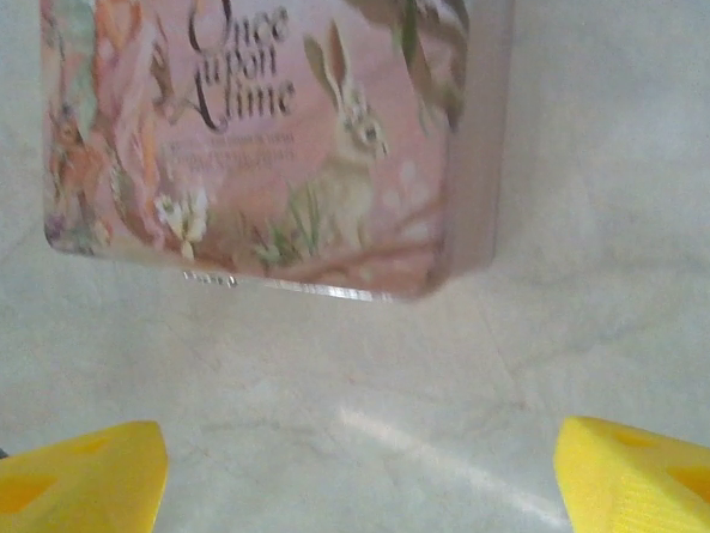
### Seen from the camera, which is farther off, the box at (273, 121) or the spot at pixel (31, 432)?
spot at pixel (31, 432)

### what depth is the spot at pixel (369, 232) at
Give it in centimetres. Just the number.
16.8

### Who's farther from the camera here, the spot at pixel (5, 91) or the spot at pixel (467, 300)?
spot at pixel (5, 91)

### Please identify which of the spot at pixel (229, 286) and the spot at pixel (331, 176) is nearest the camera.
spot at pixel (331, 176)

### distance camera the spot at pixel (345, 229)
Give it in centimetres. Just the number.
17.3

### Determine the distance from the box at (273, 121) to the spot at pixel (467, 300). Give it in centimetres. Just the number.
12.8

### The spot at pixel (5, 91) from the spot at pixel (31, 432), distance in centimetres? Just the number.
34.4

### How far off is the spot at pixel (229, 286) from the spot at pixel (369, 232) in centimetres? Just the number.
18.1

